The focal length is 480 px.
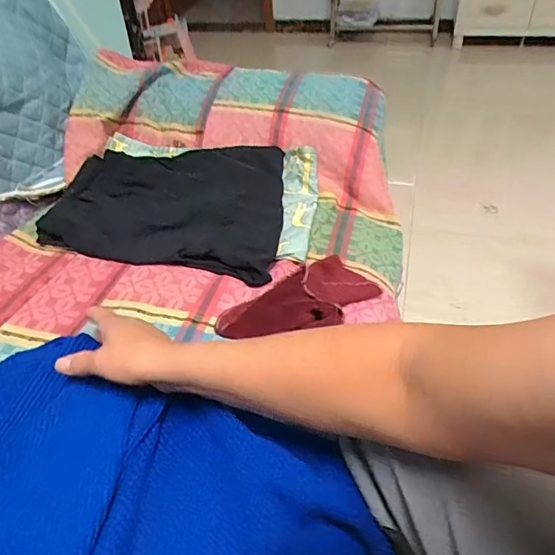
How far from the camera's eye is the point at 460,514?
393mm

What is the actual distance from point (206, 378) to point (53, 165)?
62.2cm

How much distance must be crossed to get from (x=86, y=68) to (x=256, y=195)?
1.592 ft

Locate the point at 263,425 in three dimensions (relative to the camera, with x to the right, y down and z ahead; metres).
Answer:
(-0.013, 0.143, 0.465)

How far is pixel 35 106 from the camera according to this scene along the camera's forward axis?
0.818m

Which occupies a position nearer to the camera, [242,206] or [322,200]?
[242,206]

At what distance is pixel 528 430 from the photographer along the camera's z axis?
10.73 inches

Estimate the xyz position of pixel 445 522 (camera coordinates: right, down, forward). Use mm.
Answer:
(141, 205, 402)

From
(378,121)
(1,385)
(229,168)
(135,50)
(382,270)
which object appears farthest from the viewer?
(135,50)

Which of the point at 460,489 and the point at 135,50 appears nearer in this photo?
the point at 460,489

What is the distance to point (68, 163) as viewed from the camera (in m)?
0.854

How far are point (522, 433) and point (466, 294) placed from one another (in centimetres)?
102.0

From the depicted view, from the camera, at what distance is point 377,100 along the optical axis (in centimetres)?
92.6

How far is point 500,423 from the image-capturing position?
11.15 inches

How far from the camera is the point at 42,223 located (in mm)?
749

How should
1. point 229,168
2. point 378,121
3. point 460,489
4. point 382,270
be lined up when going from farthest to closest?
point 378,121 → point 229,168 → point 382,270 → point 460,489

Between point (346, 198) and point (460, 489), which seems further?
point (346, 198)

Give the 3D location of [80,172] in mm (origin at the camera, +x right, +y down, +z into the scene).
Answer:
(-343, -184, 837)

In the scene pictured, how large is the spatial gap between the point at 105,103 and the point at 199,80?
0.197 meters

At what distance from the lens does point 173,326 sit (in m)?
0.595

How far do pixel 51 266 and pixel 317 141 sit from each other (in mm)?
493

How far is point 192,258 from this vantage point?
68.3 centimetres

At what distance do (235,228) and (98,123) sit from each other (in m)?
0.383
